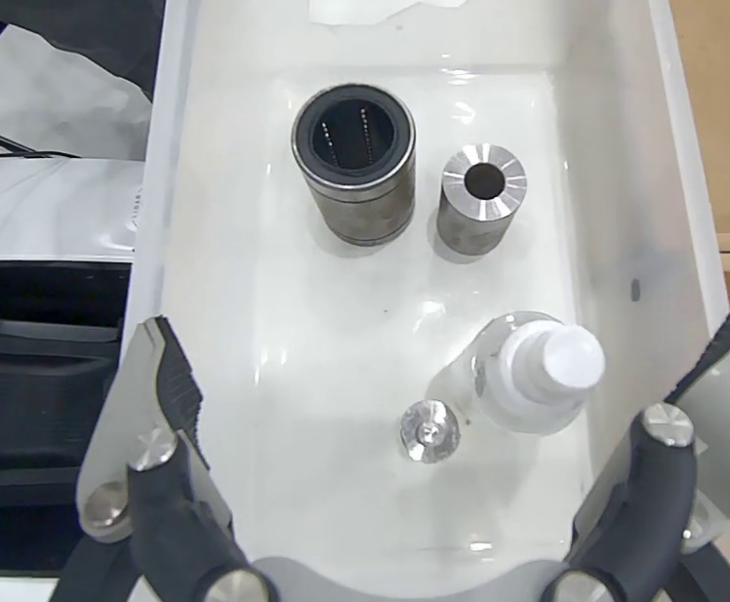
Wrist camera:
Looking through the camera, pixel x=697, y=325 is about 141 mm away.
The steel bushing at x=481, y=197 lies at a distance from the small stud at x=430, y=429 of about 104 mm.
The z-distance from the camera to the small stud at x=430, y=429 is 185 mm.
